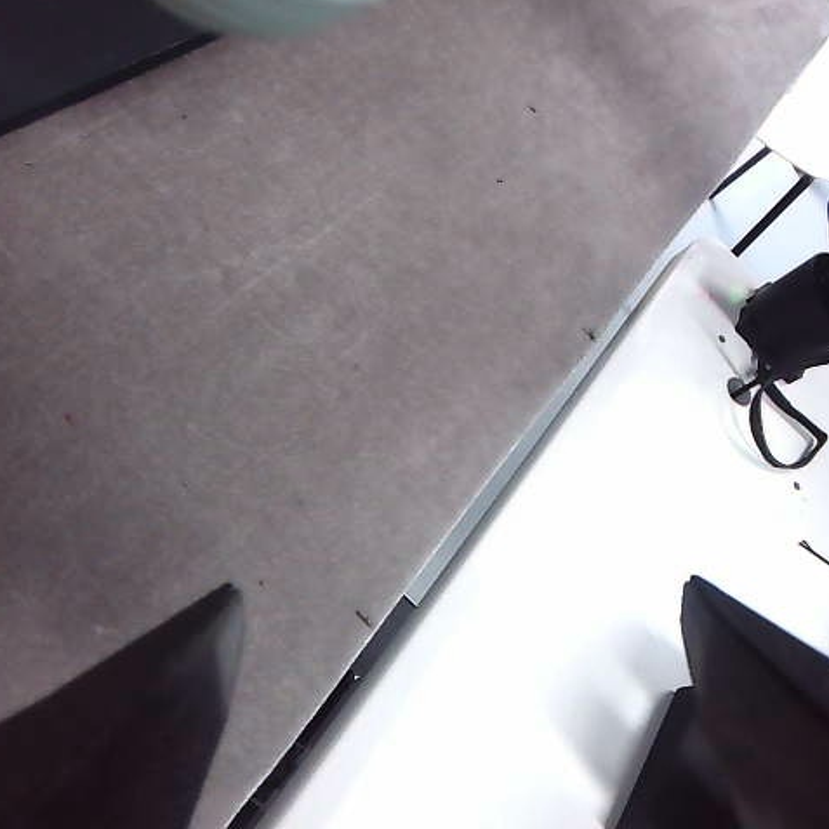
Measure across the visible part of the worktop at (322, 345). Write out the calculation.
Actual span ≈ 25.2 cm
Edge pixels: (33, 124), (489, 472)
Span in the image = √((489 - 33)² + (472 - 124)²) = 574 px
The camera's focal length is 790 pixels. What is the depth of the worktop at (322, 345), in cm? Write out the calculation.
Depth = focal length · actual span / span in the image = 790 · 25.2 / 574 = 34.7 cm
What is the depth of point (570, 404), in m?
0.43
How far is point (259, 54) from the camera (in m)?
0.41
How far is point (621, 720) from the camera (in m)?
0.36
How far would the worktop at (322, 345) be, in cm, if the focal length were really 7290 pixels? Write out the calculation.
Depth = focal length · actual span / span in the image = 7290 · 25.2 / 574 = 320.0 cm
